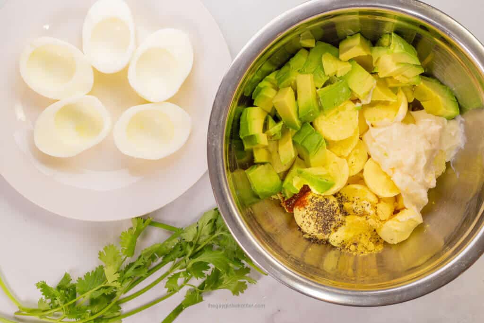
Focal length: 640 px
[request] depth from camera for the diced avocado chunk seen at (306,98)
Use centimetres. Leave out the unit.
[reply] 40.8
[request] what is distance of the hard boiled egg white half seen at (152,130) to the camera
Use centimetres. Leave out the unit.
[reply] 48.1
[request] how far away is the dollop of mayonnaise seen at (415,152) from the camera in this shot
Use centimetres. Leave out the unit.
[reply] 41.7
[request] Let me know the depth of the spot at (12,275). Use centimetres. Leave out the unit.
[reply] 51.2
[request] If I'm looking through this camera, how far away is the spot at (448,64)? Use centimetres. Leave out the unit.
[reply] 41.4
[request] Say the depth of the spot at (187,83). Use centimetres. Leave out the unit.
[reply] 48.1
